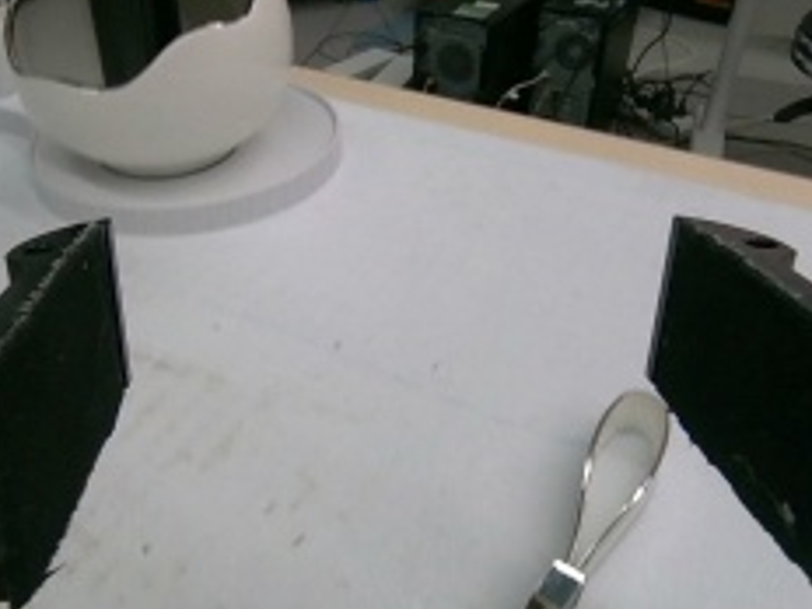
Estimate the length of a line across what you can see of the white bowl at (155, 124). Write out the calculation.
True size ≈ 12.6 cm
Opposite edges: (23, 97), (288, 20)
Apparent size = sqrt((288 - 23)^2 + (97 - 20)^2) = 276 px
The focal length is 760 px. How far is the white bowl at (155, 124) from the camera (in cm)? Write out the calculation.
Distance from the camera = focal length * true size / apparent size = 760 * 12.6 / 276 = 34.7 cm
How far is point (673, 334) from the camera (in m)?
0.108
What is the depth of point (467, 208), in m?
0.369
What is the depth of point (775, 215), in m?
0.357
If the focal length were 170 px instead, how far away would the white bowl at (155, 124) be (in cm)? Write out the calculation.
Distance from the camera = focal length * true size / apparent size = 170 * 12.6 / 276 = 7.8 cm
